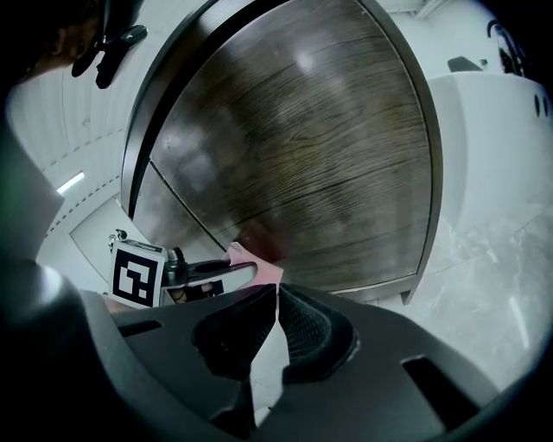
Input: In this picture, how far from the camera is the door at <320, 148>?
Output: 0.123 m
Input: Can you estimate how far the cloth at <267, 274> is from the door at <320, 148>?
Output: 0.207 m
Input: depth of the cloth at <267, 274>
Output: 0.223 m
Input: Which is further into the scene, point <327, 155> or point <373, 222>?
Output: point <373, 222>
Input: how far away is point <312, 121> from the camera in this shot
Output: 0.109 m
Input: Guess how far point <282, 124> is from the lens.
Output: 0.117 m
